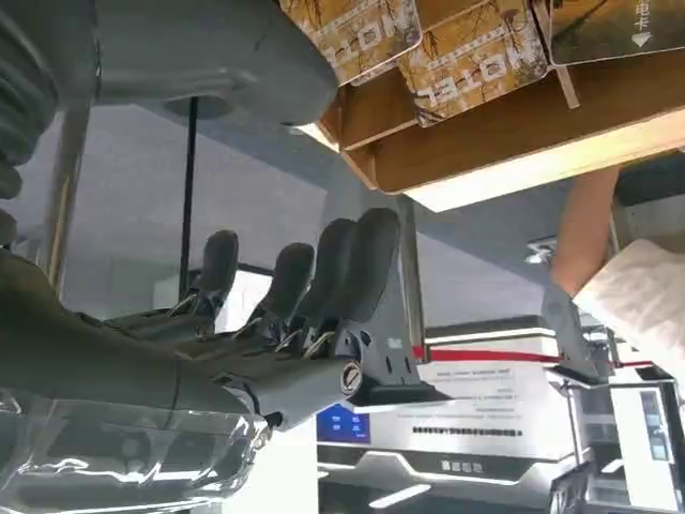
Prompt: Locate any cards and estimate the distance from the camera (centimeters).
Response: column 473, row 53, 18.0 centimeters

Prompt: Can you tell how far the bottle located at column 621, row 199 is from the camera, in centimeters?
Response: I can't see the bottle here.

